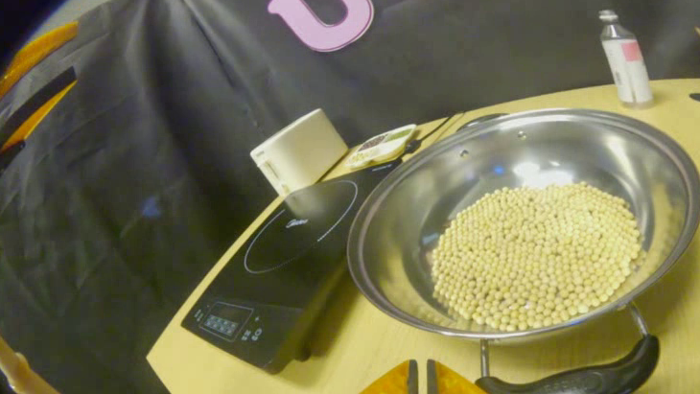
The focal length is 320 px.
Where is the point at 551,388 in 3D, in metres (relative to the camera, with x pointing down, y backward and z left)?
(0.080, -0.075, -0.072)

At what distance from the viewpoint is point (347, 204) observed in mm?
366

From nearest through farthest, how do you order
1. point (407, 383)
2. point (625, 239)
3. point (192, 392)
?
1. point (407, 383)
2. point (625, 239)
3. point (192, 392)

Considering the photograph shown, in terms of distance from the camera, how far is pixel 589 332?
121 millimetres

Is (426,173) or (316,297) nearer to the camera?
(316,297)

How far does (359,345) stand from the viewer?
218mm

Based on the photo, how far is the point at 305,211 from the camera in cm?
42.4

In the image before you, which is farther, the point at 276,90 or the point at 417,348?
the point at 276,90

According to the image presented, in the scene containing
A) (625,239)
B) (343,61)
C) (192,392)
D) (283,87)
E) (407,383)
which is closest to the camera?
(407,383)

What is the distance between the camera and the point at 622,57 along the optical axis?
257mm

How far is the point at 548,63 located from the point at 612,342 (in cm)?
57.5

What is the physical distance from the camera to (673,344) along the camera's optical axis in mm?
75

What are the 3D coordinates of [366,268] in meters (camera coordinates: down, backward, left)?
(0.054, -0.201, -0.010)

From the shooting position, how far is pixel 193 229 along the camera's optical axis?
31.23 inches

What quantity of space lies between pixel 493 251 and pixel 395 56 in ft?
1.895

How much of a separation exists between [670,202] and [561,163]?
12.9 cm

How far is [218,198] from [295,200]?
1.577 ft

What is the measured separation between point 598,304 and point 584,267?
0.036m

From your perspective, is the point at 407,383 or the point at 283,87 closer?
the point at 407,383

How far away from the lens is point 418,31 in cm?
56.0

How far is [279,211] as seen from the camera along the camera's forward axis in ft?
1.601

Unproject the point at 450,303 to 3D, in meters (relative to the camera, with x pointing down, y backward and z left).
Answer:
(0.088, -0.204, -0.072)

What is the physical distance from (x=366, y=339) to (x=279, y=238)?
210 millimetres
